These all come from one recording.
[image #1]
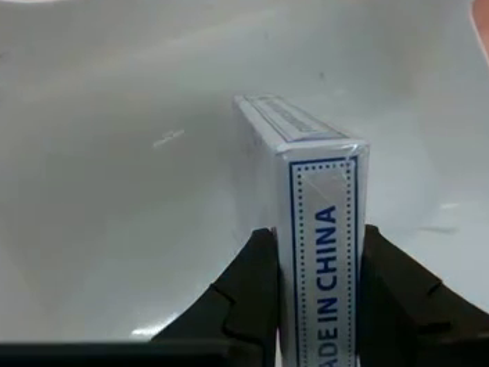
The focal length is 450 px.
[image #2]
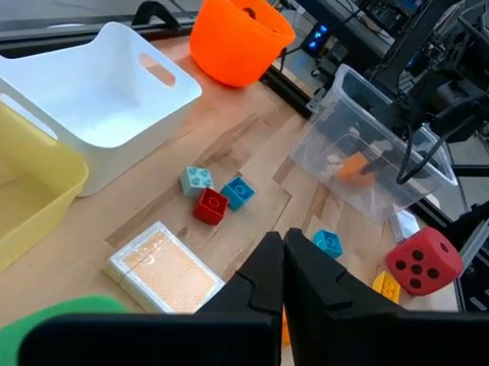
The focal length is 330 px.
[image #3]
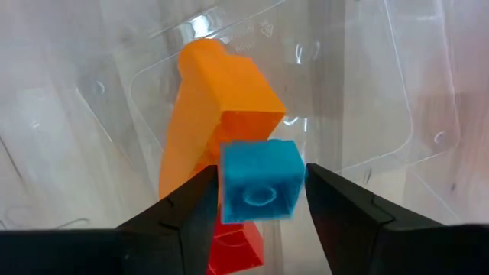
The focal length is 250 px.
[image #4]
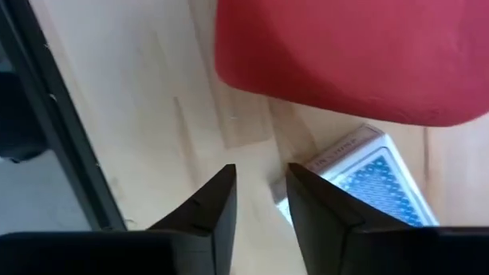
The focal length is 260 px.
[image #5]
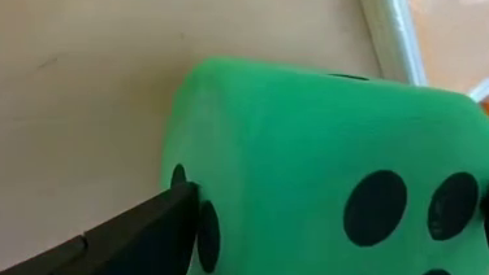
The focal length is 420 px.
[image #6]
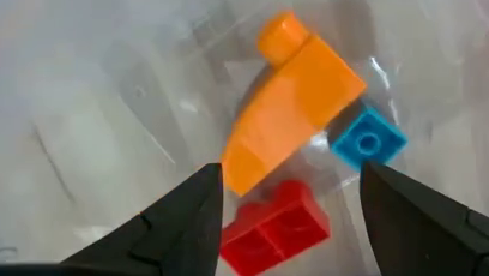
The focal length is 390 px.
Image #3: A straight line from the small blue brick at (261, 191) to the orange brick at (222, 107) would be 0.03 metres long.
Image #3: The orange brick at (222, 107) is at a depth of 0.09 metres.
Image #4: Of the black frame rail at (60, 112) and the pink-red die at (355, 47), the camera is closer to the pink-red die.
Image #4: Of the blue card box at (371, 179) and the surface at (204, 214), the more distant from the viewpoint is the blue card box at (371, 179).
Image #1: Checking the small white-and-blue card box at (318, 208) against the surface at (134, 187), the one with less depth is the small white-and-blue card box at (318, 208).
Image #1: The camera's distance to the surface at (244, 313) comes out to 0.07 metres.
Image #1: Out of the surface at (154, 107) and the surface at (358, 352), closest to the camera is the surface at (358, 352).
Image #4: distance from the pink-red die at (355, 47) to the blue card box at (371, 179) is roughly 0.10 metres
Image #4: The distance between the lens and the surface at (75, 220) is 0.15 metres.
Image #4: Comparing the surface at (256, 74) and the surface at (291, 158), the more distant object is the surface at (291, 158).
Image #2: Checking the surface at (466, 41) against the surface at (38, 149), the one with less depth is the surface at (38, 149).
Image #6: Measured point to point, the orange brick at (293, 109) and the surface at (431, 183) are 0.12 metres apart.
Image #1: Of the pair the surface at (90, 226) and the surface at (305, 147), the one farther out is the surface at (90, 226).
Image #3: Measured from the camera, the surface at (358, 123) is 0.16 metres away.
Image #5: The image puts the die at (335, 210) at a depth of 0.08 metres.
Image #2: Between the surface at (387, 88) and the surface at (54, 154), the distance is 0.60 metres.
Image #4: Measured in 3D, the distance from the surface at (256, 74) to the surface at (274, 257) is 0.14 metres.
